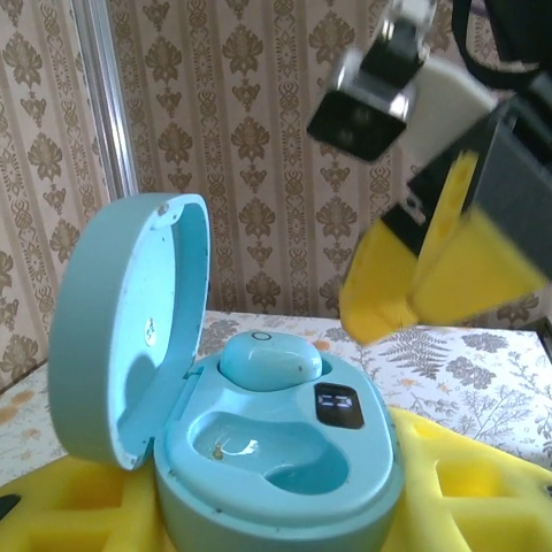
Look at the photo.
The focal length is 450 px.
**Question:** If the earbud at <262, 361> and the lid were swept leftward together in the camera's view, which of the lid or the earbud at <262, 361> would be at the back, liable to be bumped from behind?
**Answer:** the earbud

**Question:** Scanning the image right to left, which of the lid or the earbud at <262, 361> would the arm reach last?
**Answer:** the lid

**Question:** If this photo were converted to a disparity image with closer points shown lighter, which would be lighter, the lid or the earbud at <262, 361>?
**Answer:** the lid

